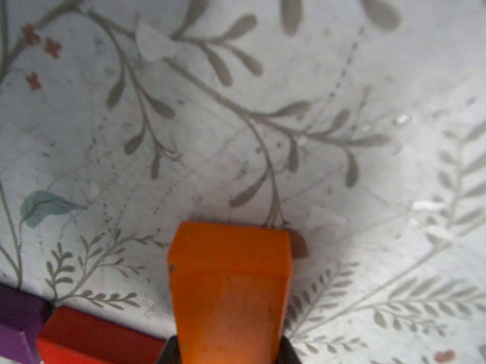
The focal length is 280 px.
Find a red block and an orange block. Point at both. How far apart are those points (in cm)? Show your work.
Red block: at (94, 353), depth ≈ 10.6 cm
Orange block: at (231, 264), depth ≈ 6.6 cm
Gap across the image ≈ 6.8 cm
Depth gap = 10.6 − 6.6 = 4.0 cm
Straight-line distance = √(gap across the image² + depth gap²) = √(6.8² + 4.0²) = 7.9 cm
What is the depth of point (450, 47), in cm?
4.6
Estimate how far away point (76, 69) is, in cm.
6.2
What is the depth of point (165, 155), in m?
0.069
